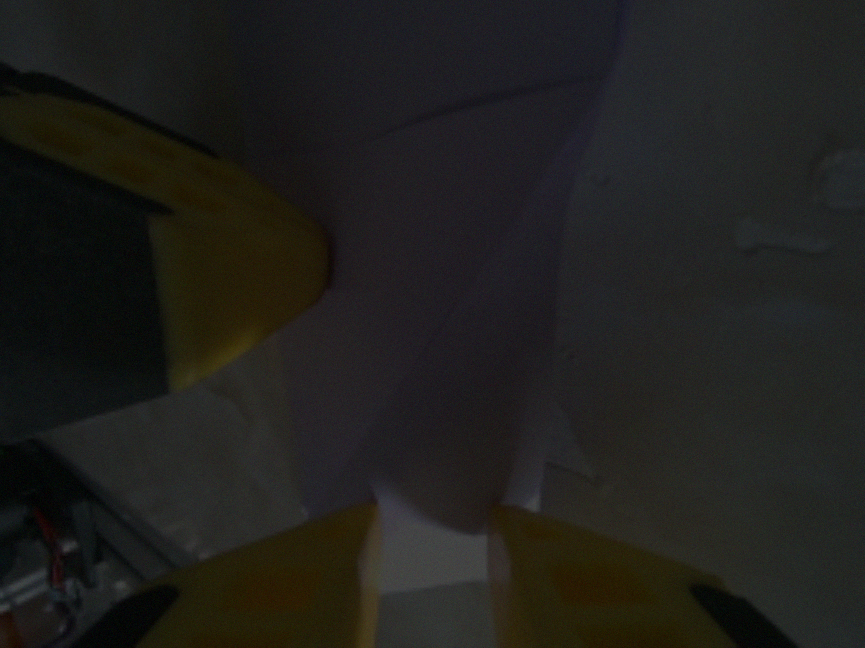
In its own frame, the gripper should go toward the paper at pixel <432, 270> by 0.0 in left and 1.5 in up.
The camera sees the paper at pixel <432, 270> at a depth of 4.1 in.
